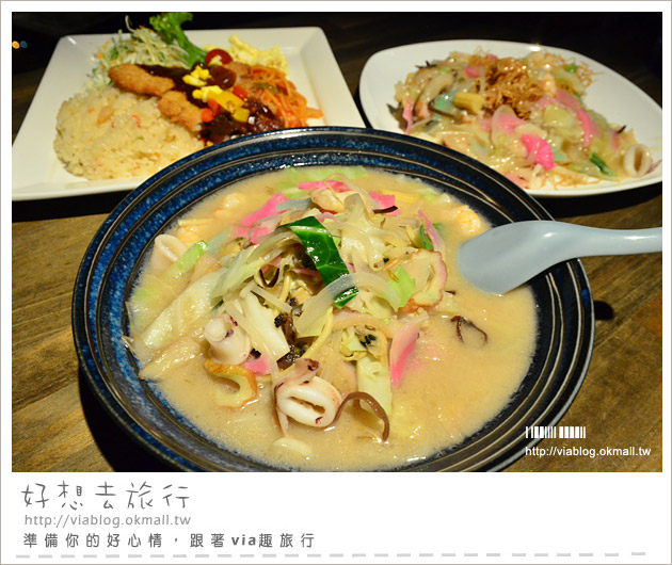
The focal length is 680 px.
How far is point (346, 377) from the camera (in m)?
0.271
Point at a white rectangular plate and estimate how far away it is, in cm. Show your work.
Pixel: (76, 73)
Edges: (15, 140), (335, 60)
Apparent size = √((335 − 15)² + (140 − 60)²) = 330 px
Physical size ≈ 23.1 cm
Distance = focal length × physical size ÷ apparent size = 680 × 23.1 ÷ 330 = 47.6 cm
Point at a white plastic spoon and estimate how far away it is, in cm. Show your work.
Pixel: (543, 251)
Edges: (458, 263), (660, 231)
Apparent size = √((660 − 458)² + (263 − 231)²) = 205 px
Physical size ≈ 9.0 cm
Distance = focal length × physical size ÷ apparent size = 680 × 9.0 ÷ 205 = 29.9 cm
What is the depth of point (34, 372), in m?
0.301
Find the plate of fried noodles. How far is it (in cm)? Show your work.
Pixel: (520, 112)
Edges: (362, 74), (660, 148)
Apparent size = √((660 − 362)² + (148 − 74)²) = 307 px
Physical size ≈ 21.0 cm
Distance = focal length × physical size ÷ apparent size = 680 × 21.0 ÷ 307 = 46.5 cm
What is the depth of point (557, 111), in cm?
45.8
